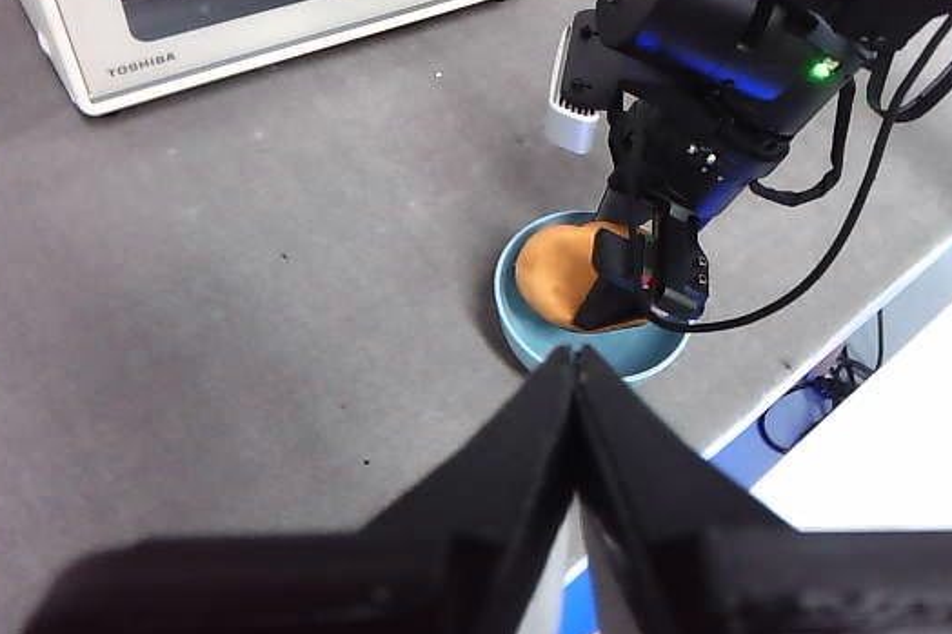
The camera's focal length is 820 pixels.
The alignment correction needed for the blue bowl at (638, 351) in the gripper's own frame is 4 cm to the right and 18 cm down.
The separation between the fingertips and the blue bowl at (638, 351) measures 38 cm.
